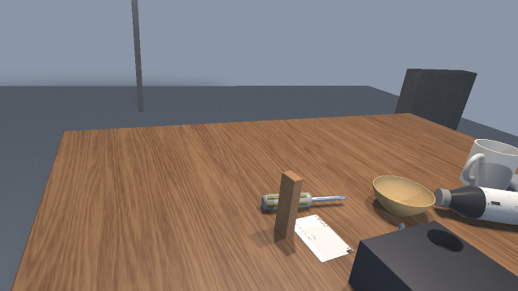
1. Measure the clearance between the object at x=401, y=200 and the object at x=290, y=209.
Approximately 6 inches
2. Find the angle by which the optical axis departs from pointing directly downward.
Approximately 67°
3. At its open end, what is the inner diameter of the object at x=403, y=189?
Approximately 4 inches
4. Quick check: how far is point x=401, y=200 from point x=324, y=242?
Approximately 8 inches
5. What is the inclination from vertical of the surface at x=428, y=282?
Approximately 90°
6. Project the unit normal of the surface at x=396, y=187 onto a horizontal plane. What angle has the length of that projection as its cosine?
Approximately 34°
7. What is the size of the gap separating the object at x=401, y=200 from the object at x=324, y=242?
Approximately 4 inches
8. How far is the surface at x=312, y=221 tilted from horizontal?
Approximately 0°
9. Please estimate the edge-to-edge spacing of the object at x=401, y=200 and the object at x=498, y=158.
Approximately 5 inches
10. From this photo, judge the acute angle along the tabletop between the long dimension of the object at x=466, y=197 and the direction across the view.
Approximately 7°
